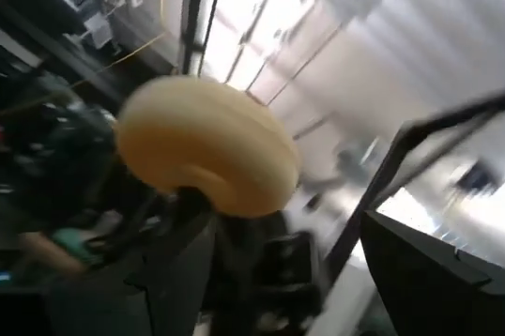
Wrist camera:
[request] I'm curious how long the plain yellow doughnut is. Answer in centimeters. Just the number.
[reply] 7.4
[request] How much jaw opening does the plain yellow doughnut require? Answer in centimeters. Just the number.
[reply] 4.4
